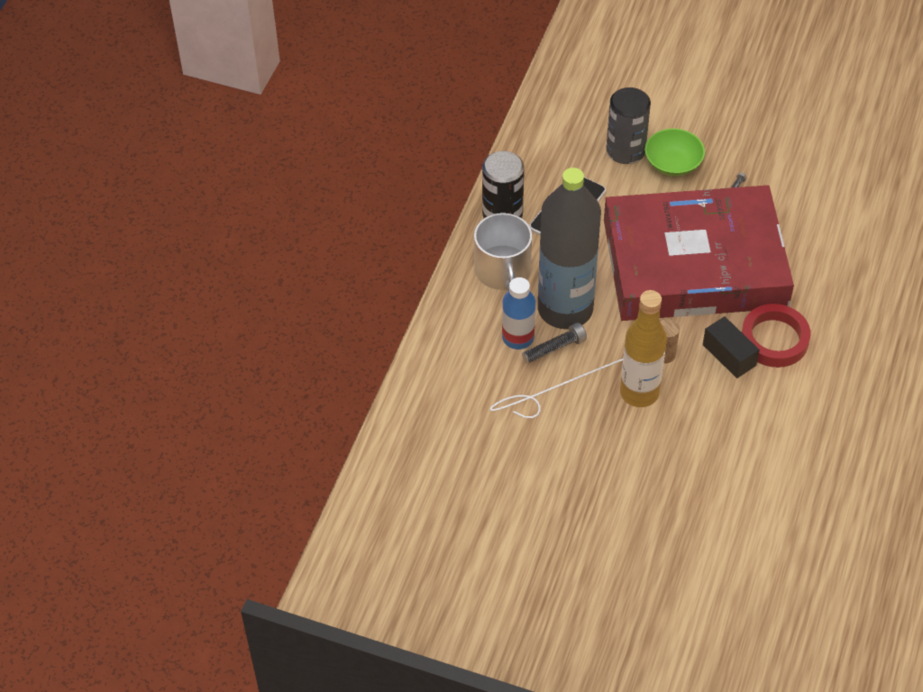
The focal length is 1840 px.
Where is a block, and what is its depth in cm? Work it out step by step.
Position in the image: (730, 347)
Opposite edges: (709, 326), (751, 368)
Size in the image = sqrt((751 - 709)**2 + (368 - 326)**2) = 59 px
Real size ~ 9.0 cm
Distance from the camera = focal length * real size / size in the image = 1840 * 9.0 / 59 = 280.7 cm
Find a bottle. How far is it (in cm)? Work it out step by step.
Position in the image: (568, 252)
Opposite edges: (540, 247), (598, 249)
Size in the image = sqrt((598 - 540)**2 + (249 - 247)**2) = 58 px
Real size ~ 8.5 cm
Distance from the camera = focal length * real size / size in the image = 1840 * 8.5 / 58 = 269.7 cm
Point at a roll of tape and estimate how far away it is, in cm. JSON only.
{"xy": [787, 318], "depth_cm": 285.6}
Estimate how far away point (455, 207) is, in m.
4.183
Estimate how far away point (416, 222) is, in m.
4.159
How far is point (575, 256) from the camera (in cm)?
271.8
